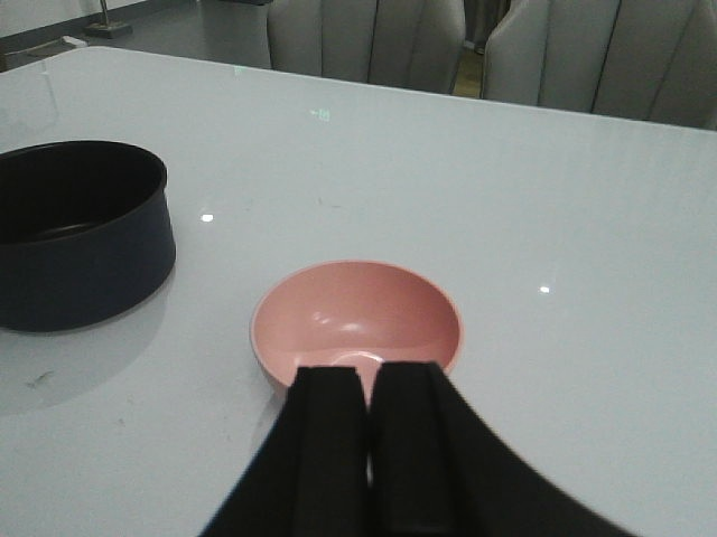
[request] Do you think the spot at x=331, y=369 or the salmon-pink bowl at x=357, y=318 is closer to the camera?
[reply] the spot at x=331, y=369
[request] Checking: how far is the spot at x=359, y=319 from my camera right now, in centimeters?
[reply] 41 centimeters
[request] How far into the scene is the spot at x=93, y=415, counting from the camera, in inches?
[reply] 14 inches
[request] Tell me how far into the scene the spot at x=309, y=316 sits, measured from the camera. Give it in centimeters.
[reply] 40 centimeters
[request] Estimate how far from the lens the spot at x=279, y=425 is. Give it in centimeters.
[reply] 9 centimeters
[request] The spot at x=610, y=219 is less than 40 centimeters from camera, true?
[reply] nope
